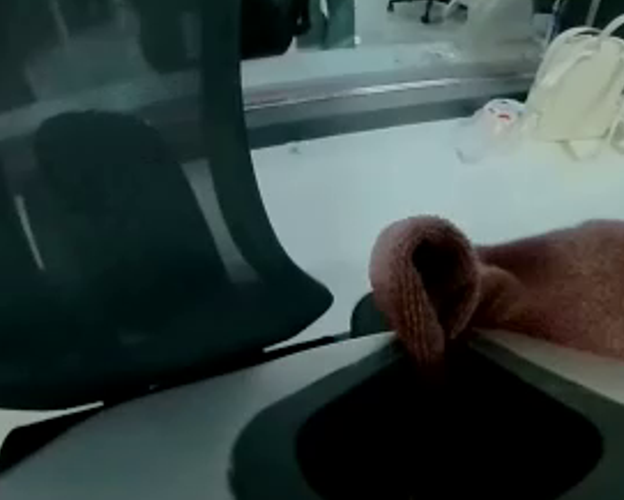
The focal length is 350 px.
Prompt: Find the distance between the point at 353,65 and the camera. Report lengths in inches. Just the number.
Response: 31.0

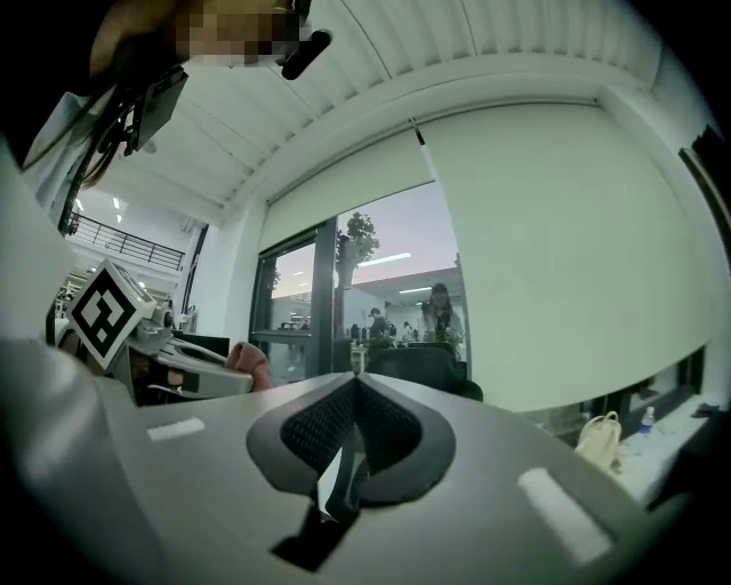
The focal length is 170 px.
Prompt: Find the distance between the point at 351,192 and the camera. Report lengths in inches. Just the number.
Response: 44.9

